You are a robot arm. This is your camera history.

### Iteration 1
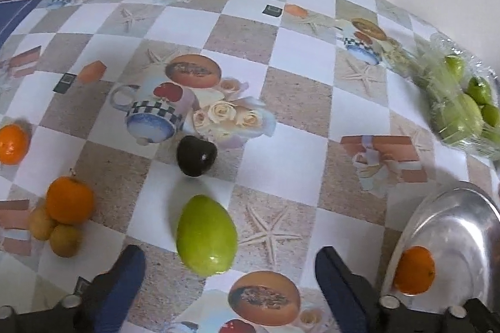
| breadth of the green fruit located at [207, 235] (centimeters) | 3.8 |
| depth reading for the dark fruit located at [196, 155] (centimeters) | 17.9 |

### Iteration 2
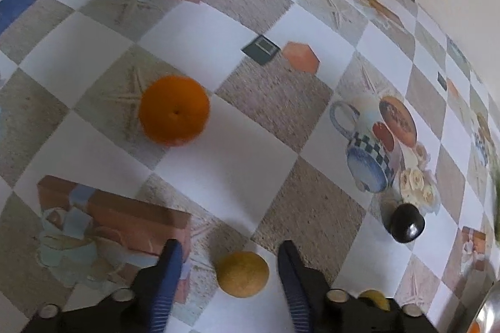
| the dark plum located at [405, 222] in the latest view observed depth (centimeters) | 15.2 |
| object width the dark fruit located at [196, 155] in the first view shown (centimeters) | 2.8 |
